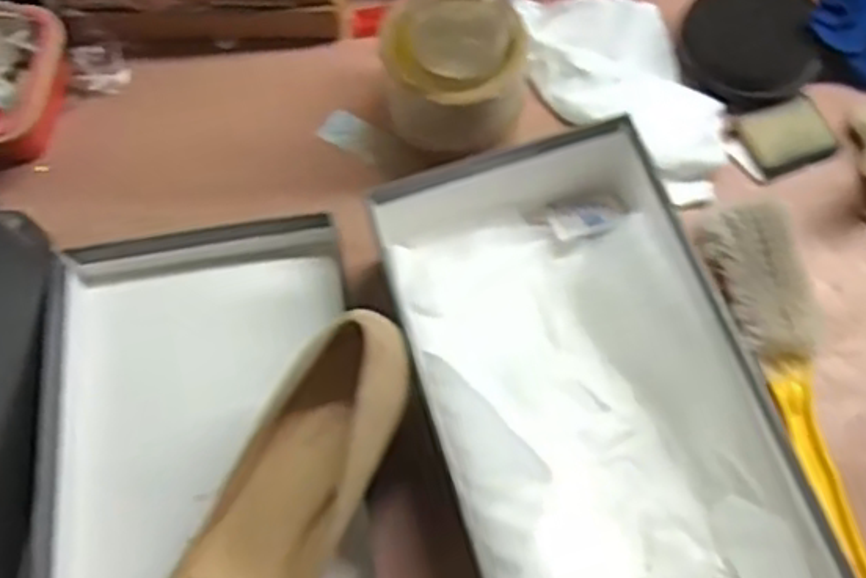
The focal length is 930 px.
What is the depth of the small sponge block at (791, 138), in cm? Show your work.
Edge pixels: (740, 161), (831, 127)
Physical size ≈ 6.4 cm
Size in the image = √((831 − 740)² + (161 − 127)²) = 97 px
Distance = focal length × physical size ÷ size in the image = 930 × 6.4 ÷ 97 = 61.4 cm
